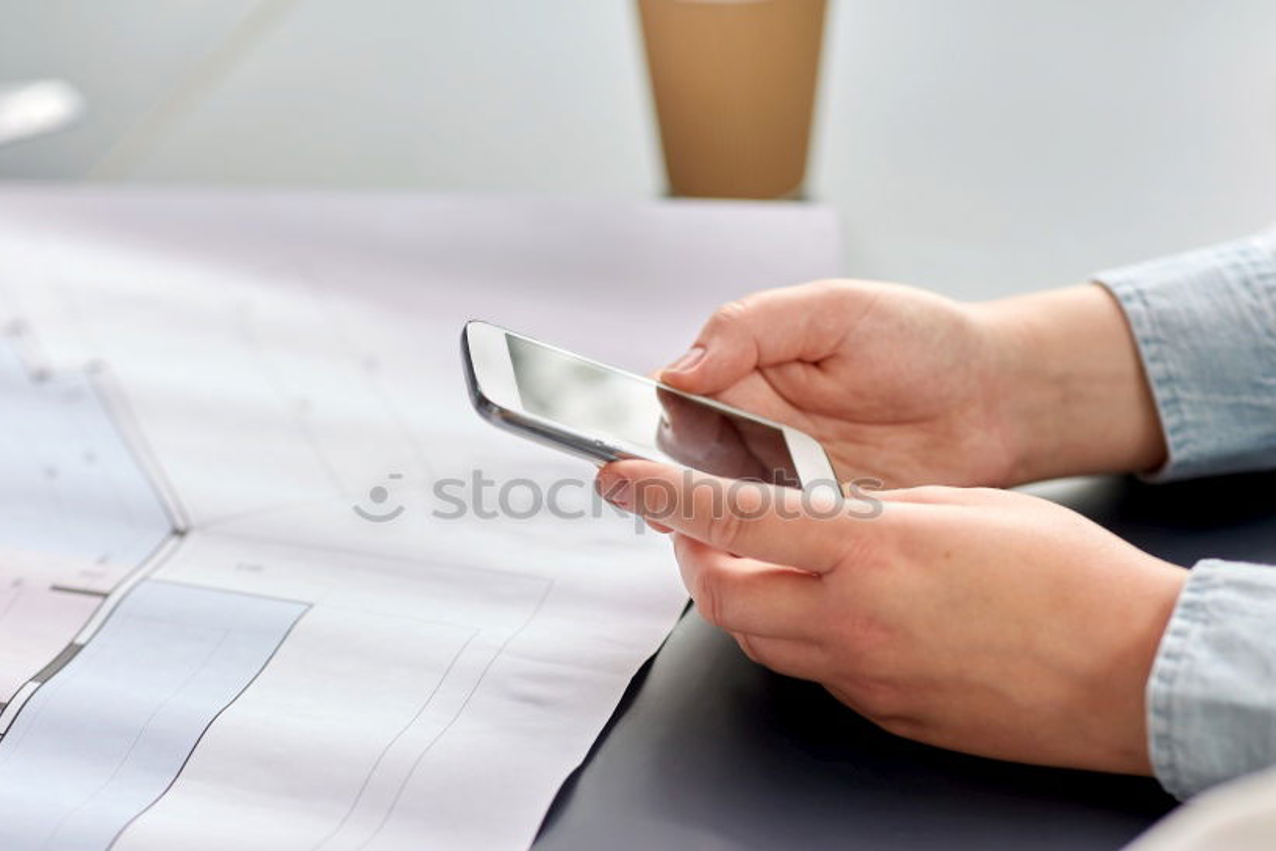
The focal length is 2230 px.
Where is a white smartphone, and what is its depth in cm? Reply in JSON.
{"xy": [626, 415], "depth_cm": 70.2}
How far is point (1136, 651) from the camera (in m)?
0.632
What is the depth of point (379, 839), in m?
0.618
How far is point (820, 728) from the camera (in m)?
0.653
